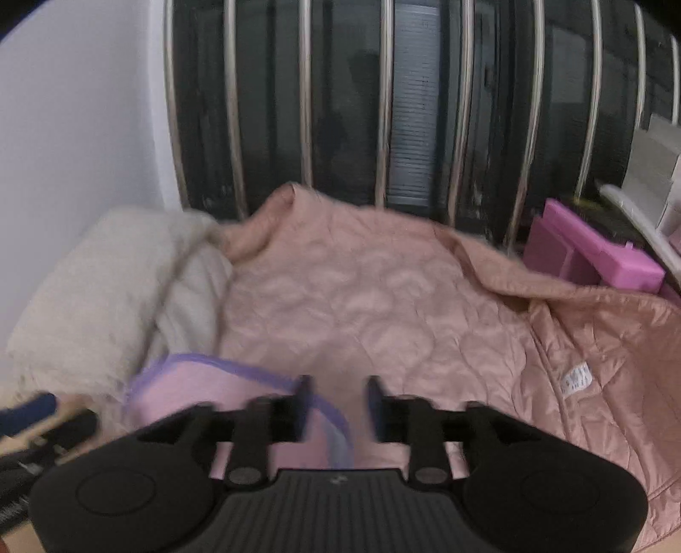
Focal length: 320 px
1. Measure the straight-line distance from the point at 163,140 to the point at 392,342.
Options: 17 in | 43 in | 27 in | 10 in
27 in
2. From the camera's point of view, is the point at 341,259 more than 10 in away?
Options: No | Yes
Yes
3. Quick check: how far is the point at 572,291 from the point at 475,303?
Options: 2 in | 3 in | 6 in | 10 in
6 in
4. Tell me how far into the scene the point at 392,342 sits, measured from the camera.
Options: 5 in | 9 in | 24 in | 14 in
14 in
